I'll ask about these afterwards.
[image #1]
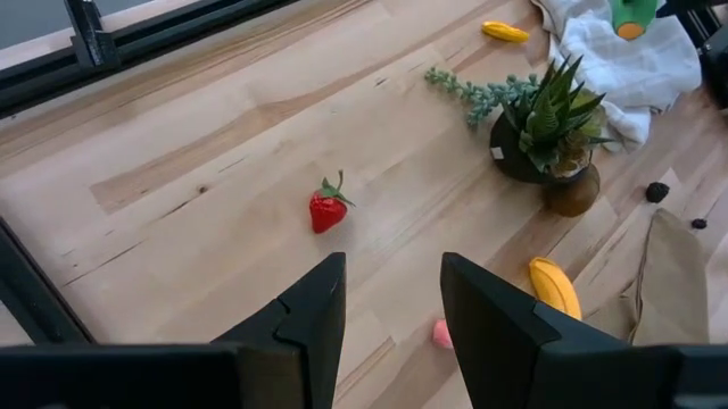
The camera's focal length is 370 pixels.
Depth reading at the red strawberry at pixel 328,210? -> 30.4 cm.
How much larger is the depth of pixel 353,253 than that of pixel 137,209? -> 5.4 cm.
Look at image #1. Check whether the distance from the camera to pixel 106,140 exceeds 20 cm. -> Yes.
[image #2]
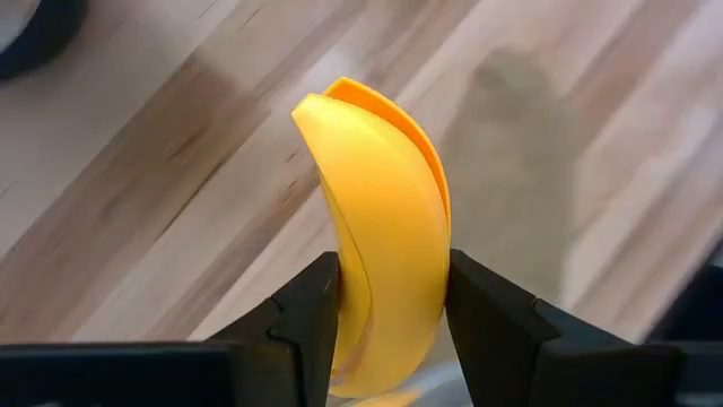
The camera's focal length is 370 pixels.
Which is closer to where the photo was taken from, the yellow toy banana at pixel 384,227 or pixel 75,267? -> The yellow toy banana at pixel 384,227.
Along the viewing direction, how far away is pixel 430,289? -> 9.7 cm.
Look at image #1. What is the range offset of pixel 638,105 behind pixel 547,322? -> 40.5 cm.
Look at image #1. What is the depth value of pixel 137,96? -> 28.8 cm.
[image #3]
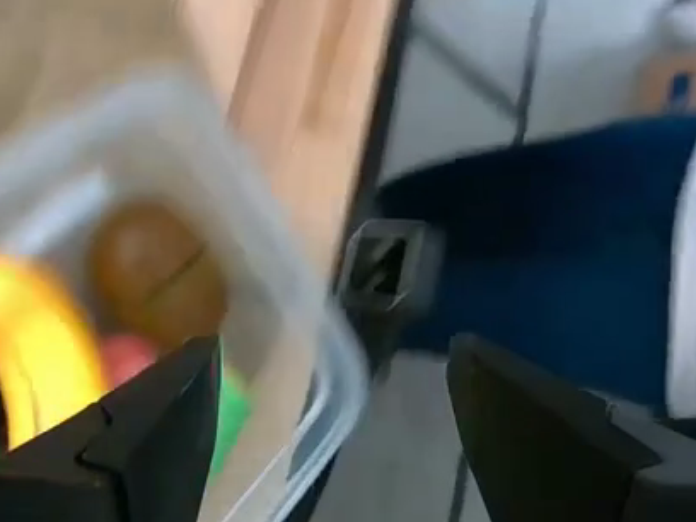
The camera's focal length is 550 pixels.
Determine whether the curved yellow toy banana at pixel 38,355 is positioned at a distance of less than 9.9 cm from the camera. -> No.
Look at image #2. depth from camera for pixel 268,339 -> 5.8 cm.
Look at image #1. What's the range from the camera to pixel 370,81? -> 36.7 cm.
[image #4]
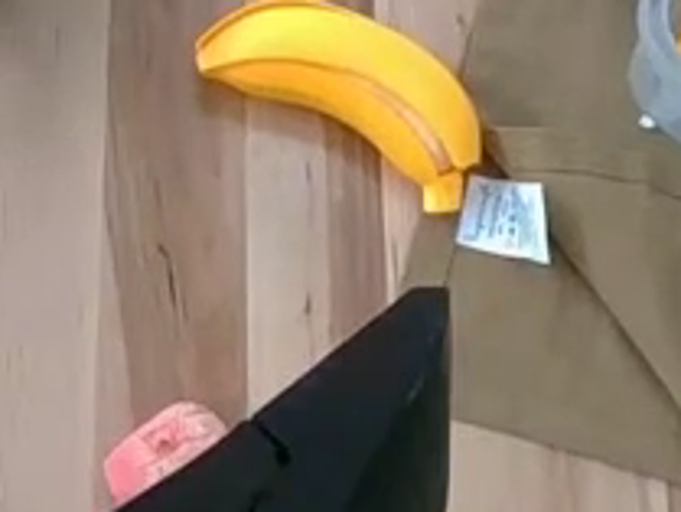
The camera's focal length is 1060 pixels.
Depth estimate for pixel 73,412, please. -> 33.0 cm.
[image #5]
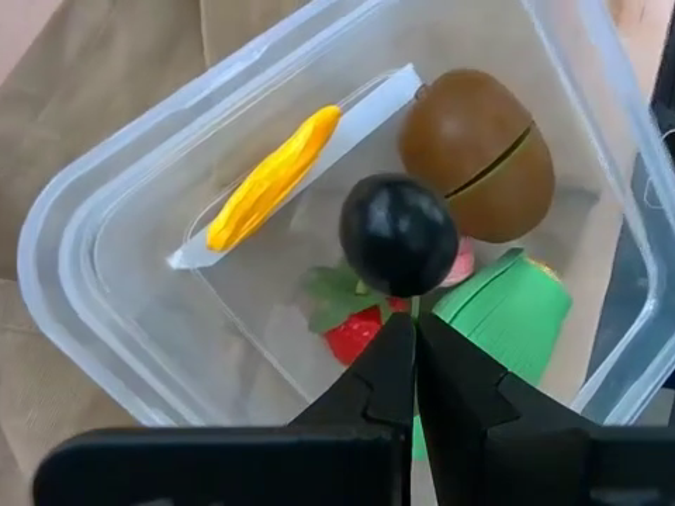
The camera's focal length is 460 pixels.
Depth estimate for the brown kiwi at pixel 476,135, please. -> 15.3 cm.
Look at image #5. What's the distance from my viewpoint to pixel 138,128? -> 9.7 cm.
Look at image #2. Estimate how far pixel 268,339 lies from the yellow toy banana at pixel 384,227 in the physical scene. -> 4.1 cm.
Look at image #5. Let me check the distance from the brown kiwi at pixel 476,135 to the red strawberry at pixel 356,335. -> 8.1 cm.
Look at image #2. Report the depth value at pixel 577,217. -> 26.4 cm.
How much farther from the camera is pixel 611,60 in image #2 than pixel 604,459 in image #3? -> 18.6 cm.
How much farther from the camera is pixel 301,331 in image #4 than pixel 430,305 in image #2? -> 24.2 cm.
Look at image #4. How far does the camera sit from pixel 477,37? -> 36.9 cm.
